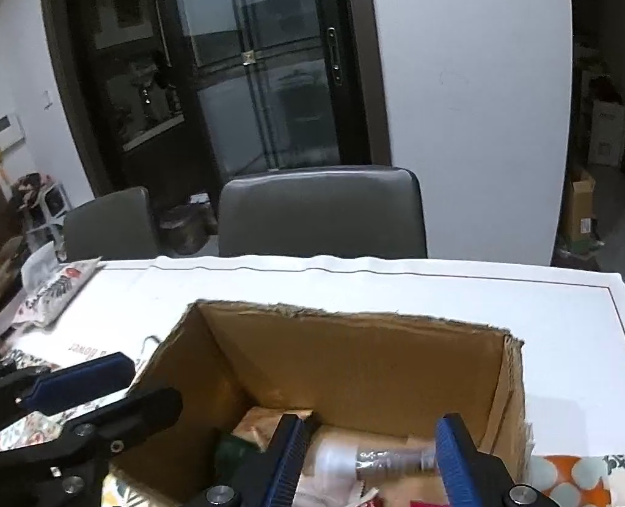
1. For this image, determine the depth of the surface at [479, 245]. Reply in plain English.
From the lens, the surface at [479, 245] is about 130.6 centimeters away.
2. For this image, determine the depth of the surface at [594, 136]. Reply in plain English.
From the lens, the surface at [594, 136] is about 244.0 centimeters away.
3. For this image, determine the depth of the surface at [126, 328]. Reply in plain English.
From the lens, the surface at [126, 328] is about 55.6 centimeters away.
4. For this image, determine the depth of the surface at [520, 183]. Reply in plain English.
From the lens, the surface at [520, 183] is about 112.2 centimeters away.
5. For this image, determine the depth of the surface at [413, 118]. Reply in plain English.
From the lens, the surface at [413, 118] is about 114.5 centimeters away.
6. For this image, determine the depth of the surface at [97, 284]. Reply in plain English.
From the lens, the surface at [97, 284] is about 72.4 centimeters away.
